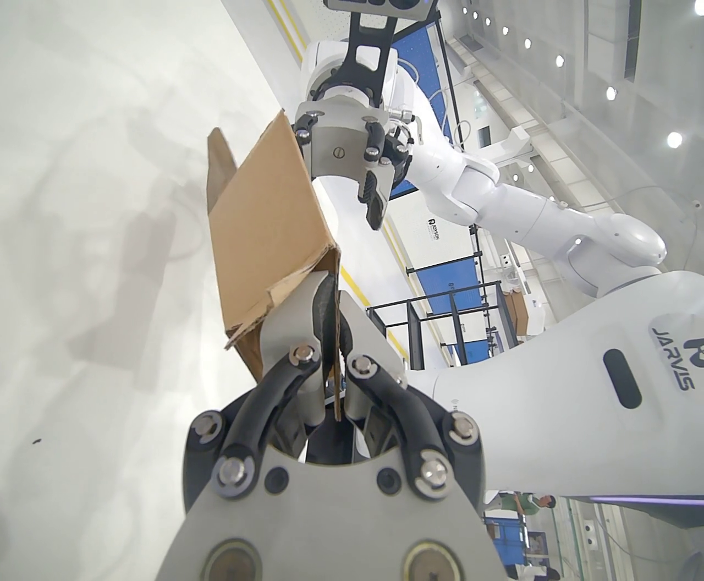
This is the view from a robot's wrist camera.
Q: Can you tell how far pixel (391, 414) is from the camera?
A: 7.4 cm
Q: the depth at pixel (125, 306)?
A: 20.5 cm
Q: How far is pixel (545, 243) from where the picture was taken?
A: 45.6 cm
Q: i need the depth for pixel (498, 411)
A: 38.8 cm
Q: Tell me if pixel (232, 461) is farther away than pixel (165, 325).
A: no
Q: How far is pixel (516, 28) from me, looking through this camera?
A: 412.4 cm
